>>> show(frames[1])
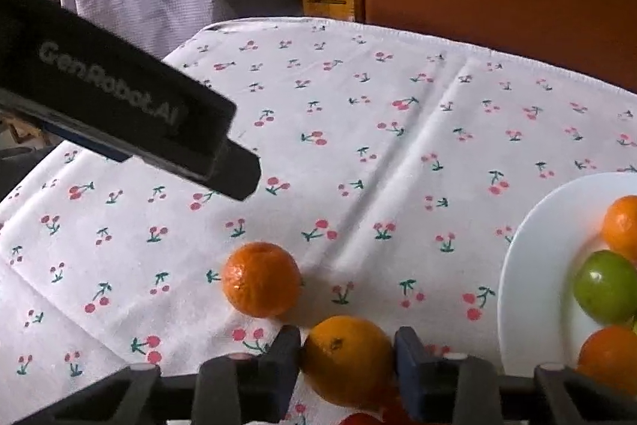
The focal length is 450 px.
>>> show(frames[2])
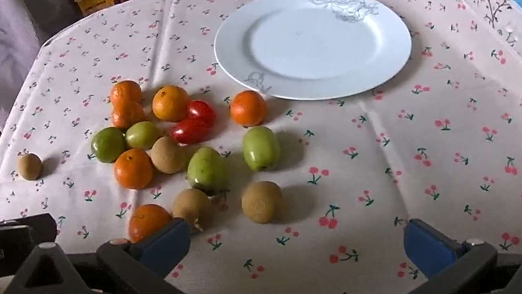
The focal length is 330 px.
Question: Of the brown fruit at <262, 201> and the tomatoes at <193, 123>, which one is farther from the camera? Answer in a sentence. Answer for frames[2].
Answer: Checking the tomatoes at <193, 123> against the brown fruit at <262, 201>, the farther from the camera turns out to be the tomatoes.

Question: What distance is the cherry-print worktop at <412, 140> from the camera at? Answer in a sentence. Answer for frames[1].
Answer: In camera coordinates, the cherry-print worktop at <412, 140> has a depth of 25.9 cm.

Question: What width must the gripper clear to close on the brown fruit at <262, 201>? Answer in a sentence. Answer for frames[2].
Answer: The estimated width of the brown fruit at <262, 201> is 2.7 cm.

